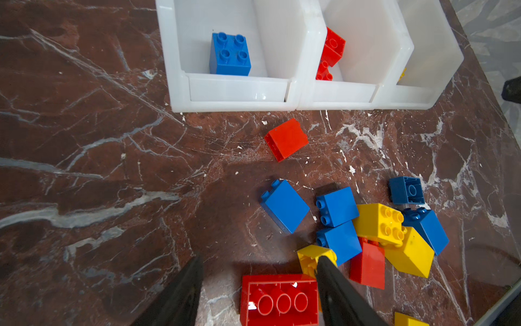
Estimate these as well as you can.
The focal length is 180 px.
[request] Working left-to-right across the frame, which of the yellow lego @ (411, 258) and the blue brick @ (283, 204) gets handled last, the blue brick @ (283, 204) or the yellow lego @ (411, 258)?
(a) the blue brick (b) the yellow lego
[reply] (b) the yellow lego
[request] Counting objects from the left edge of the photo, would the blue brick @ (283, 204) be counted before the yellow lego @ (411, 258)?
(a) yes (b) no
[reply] (a) yes
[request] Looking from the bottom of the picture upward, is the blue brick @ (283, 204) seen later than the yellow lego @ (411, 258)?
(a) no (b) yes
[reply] (b) yes
